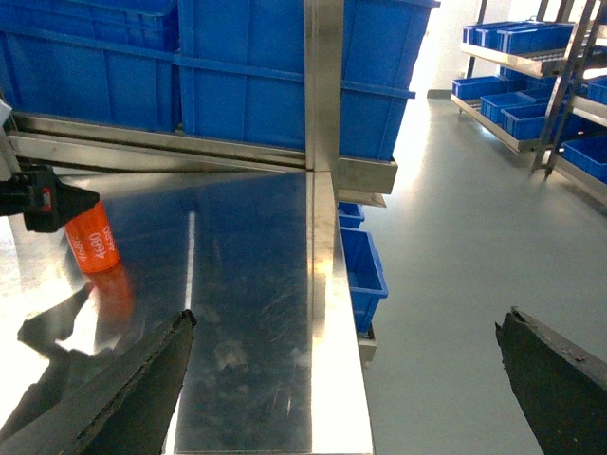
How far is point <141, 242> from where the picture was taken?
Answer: It's about 52.5 centimetres away.
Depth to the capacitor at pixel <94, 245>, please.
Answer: 44.8 centimetres or so.
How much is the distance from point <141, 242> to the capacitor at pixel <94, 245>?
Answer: Best guess: 8.1 centimetres.
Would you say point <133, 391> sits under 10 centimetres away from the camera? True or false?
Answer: true
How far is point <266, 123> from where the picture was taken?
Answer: Close to 78.2 centimetres.
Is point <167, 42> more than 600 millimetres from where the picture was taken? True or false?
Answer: true
